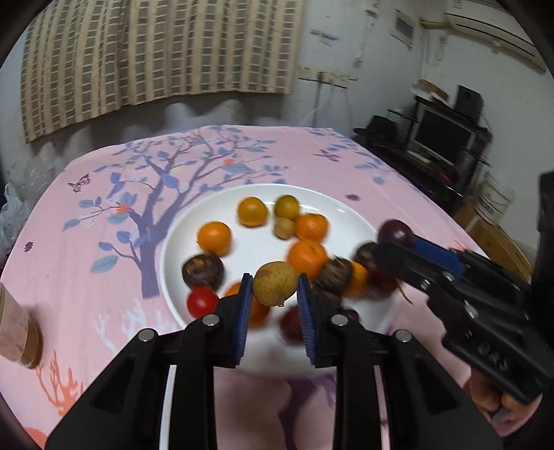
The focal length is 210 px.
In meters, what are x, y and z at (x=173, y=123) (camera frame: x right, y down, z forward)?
(-0.486, -0.507, 0.859)

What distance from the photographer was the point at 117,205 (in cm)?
28.6

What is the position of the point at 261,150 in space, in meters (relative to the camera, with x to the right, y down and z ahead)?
(-0.030, -0.187, 0.493)

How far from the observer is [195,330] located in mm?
71

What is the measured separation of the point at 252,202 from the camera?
268mm

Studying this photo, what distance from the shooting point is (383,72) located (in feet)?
3.301

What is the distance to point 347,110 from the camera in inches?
45.17

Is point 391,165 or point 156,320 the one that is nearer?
point 156,320

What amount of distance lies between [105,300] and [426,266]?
283 mm

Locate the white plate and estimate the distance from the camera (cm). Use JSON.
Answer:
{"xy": [180, 228], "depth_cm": 22.9}

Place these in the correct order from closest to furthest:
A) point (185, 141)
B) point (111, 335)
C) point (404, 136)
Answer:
1. point (111, 335)
2. point (185, 141)
3. point (404, 136)

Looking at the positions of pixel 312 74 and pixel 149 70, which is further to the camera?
pixel 312 74

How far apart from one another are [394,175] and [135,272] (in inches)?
21.82

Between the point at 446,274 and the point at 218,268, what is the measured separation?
0.182 m

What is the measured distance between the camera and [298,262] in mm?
208

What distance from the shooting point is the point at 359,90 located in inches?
42.59

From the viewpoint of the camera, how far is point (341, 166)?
478 millimetres

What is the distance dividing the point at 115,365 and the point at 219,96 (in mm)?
1087
